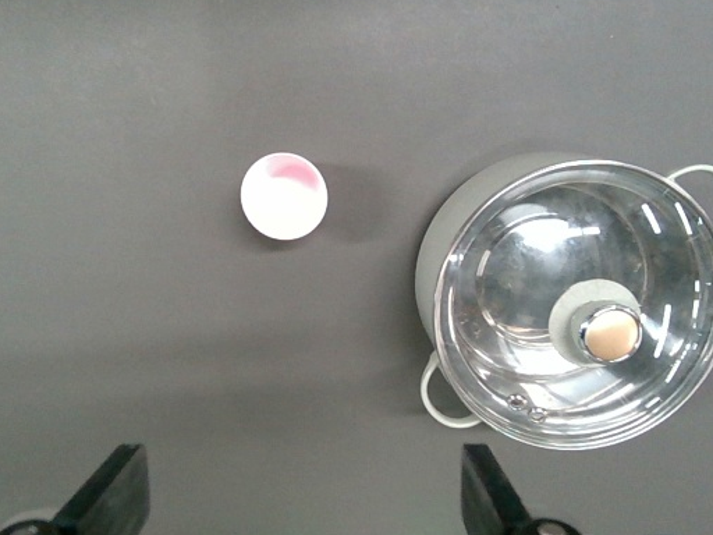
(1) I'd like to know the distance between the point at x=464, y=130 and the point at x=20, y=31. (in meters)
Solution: Roughly 0.451 m
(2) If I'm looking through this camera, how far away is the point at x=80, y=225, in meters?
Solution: Roughly 0.554 m
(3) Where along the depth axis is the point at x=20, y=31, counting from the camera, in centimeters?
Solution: Roughly 51.4 cm
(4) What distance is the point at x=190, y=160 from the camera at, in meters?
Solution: Roughly 0.544 m
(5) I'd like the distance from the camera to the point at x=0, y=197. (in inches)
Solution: Roughly 21.5 in
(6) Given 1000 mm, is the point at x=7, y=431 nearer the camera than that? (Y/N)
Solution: Y
